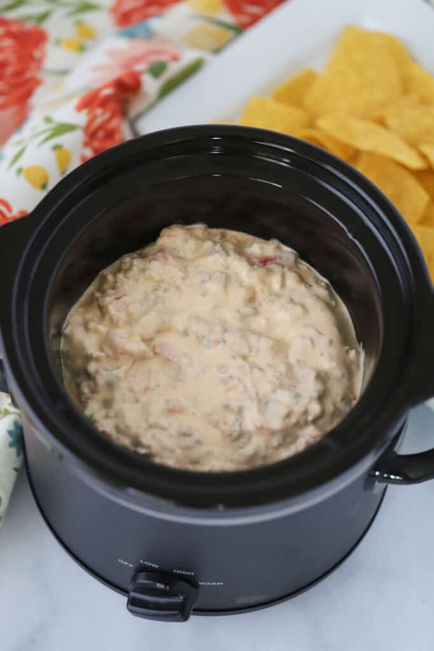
<question>Depth reading at the tortilla chip located at (371, 139) in centimetres? Digits only.</question>
<answer>83</answer>
<question>For this photo, is the gray slow cooker base or the rim of slow cooker closer to the camera?</question>
<answer>rim of slow cooker</answer>
<question>For this image, determine the depth of the creamy dip located at (212, 352). Measure in centimetres. Digits only.</question>
<answer>70</answer>
<question>The spot at (279, 48) or the spot at (211, 448): which one is farther away from the camera?</question>
<answer>spot at (279, 48)</answer>
<question>I'm wondering how far the spot at (211, 448) is from the tortilla chip located at (371, 139). Measure in centimetres. Digits only.</question>
<answer>25</answer>
